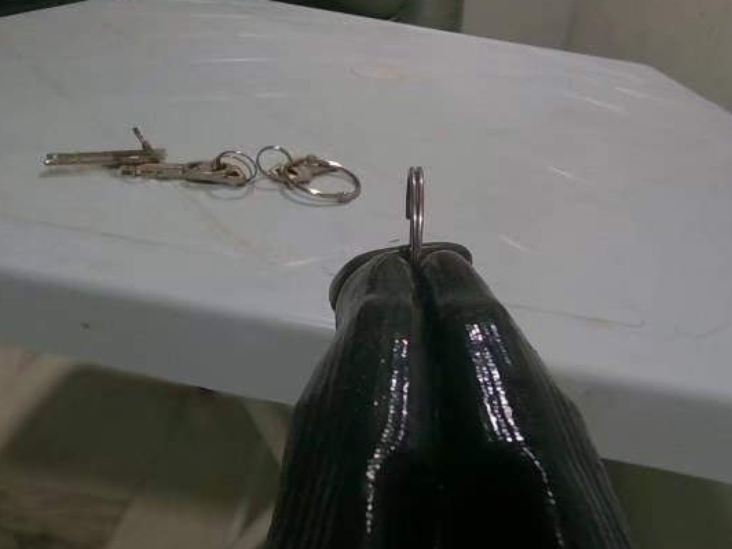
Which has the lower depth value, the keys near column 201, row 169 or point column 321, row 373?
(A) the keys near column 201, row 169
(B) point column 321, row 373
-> B
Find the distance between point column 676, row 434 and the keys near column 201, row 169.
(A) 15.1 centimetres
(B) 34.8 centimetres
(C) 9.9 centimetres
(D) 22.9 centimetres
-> D
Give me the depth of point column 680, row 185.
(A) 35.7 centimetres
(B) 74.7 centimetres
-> A
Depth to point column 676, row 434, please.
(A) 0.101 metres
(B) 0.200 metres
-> B
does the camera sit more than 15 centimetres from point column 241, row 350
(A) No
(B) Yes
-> B
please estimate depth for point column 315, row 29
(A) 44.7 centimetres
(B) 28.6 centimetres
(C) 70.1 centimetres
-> C
